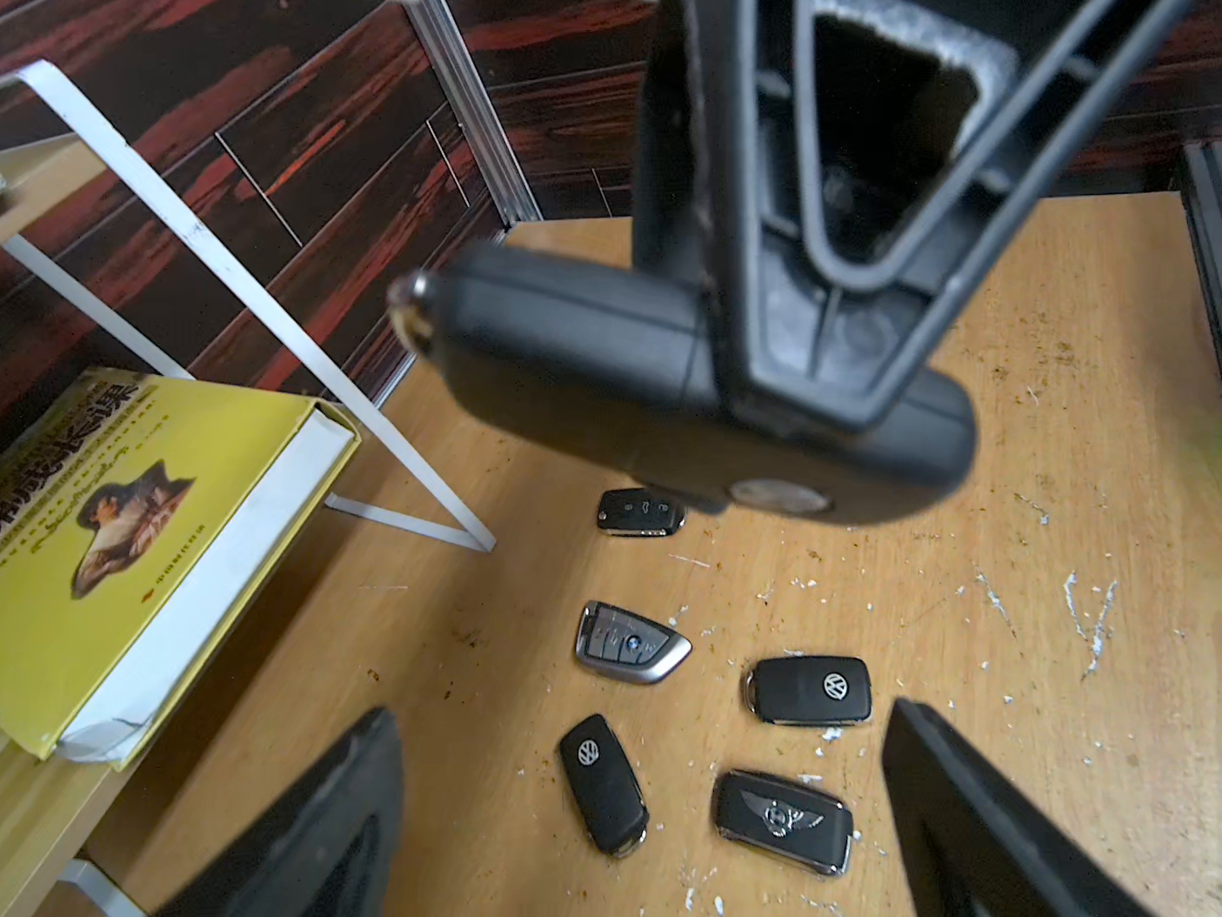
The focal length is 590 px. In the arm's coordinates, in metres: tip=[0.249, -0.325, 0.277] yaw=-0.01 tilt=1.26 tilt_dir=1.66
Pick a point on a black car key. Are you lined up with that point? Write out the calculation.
Black car key: pixel (593, 755)
Where the gripper would land if lowered vertically: (807, 916)
Gap right in the picture ~ -0.105 m
Gap up in the picture ~ 0.069 m
Picture right, in the arm's axes = (cos(yaw), sin(yaw)) = (cos(-0.01), sin(-0.01)) = (1.000, -0.010)
Picture up, in the arm's axes = (-sin(yaw), cos(yaw)) = (0.010, 1.000)
Move = gap right * picture right + gap up * picture up = -0.105 * (1.000, -0.010) + 0.069 * (0.010, 1.000) = (-0.104, 0.070) m
New position = tip + move = (0.249, -0.325) + (-0.104, 0.070) = (0.145, -0.255) m
Length of the move = sqrt((-0.104)**2 + 0.070**2) = 0.125 m
Lined up (within 0.02 m)? 0.125 >= 0.02, so no
